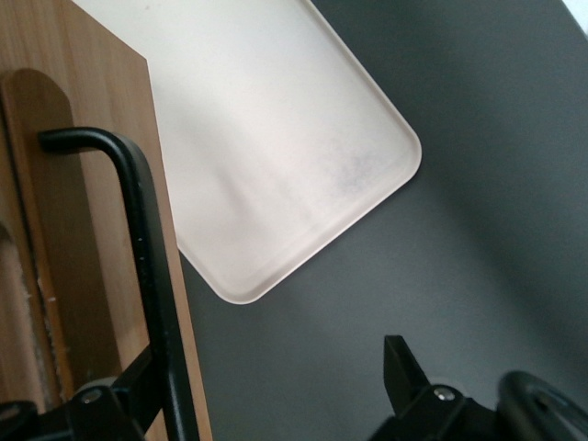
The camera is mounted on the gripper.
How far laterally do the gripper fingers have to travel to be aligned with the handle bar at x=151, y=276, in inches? 1.5 in left.
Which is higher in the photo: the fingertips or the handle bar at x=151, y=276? The handle bar at x=151, y=276.
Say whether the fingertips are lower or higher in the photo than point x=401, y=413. Higher.
